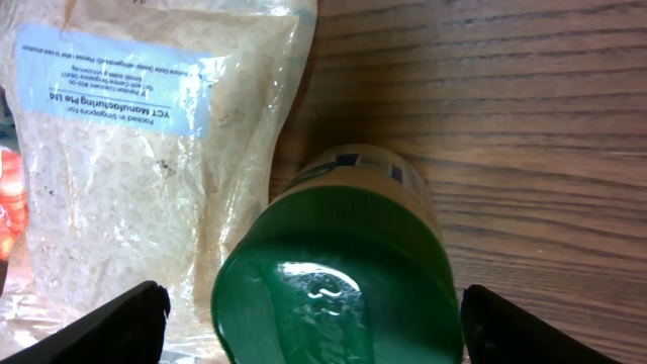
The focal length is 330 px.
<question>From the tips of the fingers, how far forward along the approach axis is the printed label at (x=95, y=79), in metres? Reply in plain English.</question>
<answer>Still 0.057 m.</answer>
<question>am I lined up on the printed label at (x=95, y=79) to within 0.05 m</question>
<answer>no</answer>
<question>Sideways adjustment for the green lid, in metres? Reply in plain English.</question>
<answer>My estimate is 0.004 m to the right.</answer>
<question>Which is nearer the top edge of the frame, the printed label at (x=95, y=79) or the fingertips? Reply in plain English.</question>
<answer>The printed label at (x=95, y=79) is nearer the top of the frame than the fingertips.</answer>
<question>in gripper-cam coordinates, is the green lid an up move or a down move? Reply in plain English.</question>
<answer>Looks like up.</answer>
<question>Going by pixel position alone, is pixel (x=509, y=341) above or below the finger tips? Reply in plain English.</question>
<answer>In the image, pixel (x=509, y=341) is below the finger tips.</answer>
